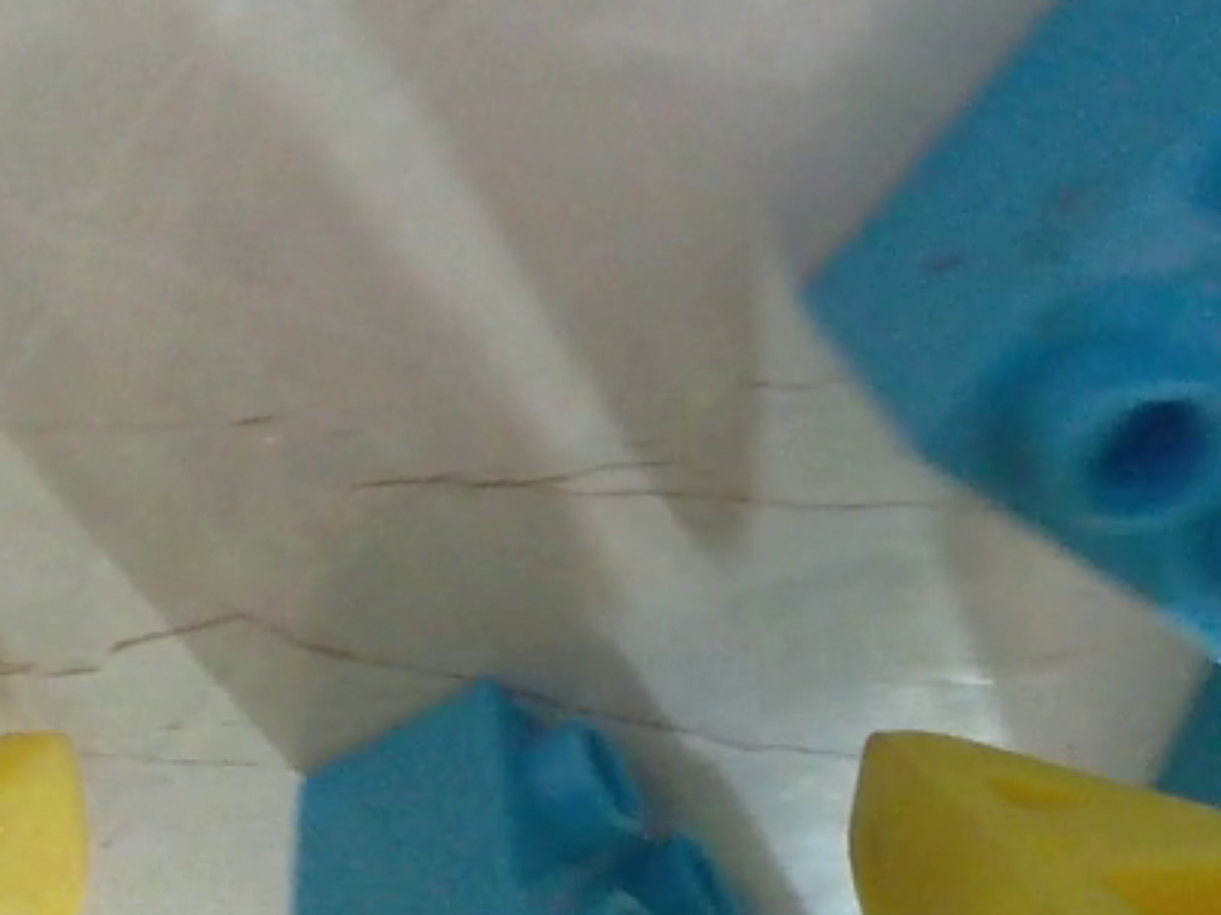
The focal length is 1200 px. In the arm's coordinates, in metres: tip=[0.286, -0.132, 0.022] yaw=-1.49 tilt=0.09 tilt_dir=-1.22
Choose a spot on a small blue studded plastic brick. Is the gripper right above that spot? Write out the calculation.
Small blue studded plastic brick: pixel (417, 873)
Where the gripper would land: (469, 796)
Gap right in the image ≈ -0.005 m
Gap up in the image ≈ 0.002 m
Image right, in the arm's axes = (cos(yaw), sin(yaw)) = (cos(-1.49), sin(-1.49)) = (0.081, -0.997)
Image up, in the arm's axes = (-sin(yaw), cos(yaw)) = (0.997, 0.081)
Move = gap right · image right + gap up · image up = -0.005 · (0.081, -0.997) + 0.002 · (0.997, 0.081) = (0.002, 0.005) m
Target = tip + move = (0.286, -0.132) + (0.002, 0.005) = (0.288, -0.127) m
Length of the move = √(0.002² + 0.005²) = 0.005 m
Lined up (within 0.02 m)? 0.005 < 0.02, so yes
